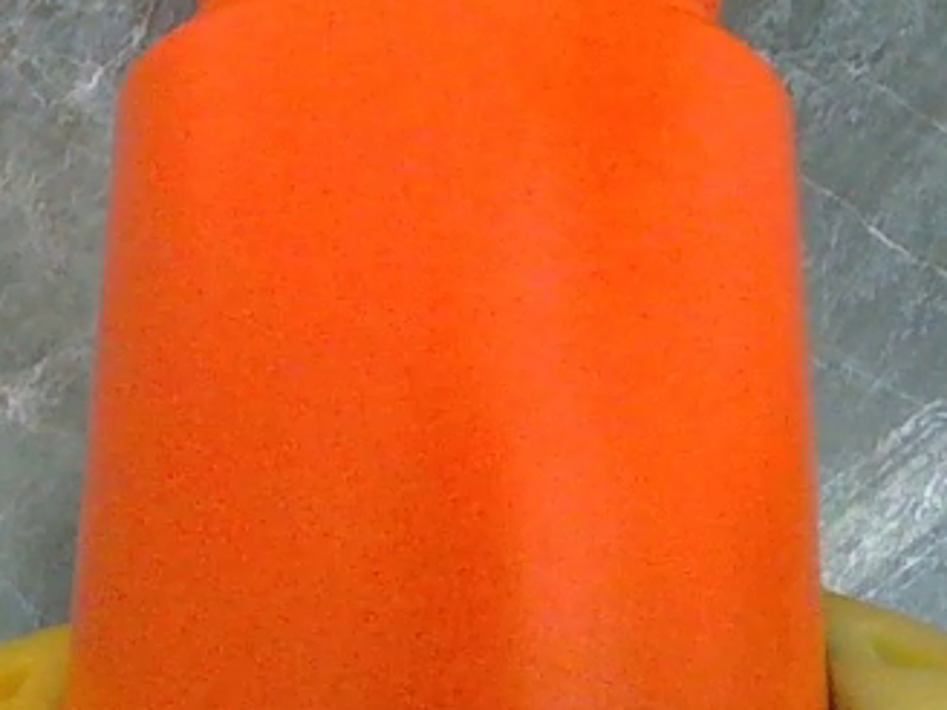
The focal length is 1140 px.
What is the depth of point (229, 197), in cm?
7.0
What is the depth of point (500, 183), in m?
0.067
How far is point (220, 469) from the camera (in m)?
0.066
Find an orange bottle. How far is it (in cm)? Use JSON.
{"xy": [446, 630], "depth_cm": 6.2}
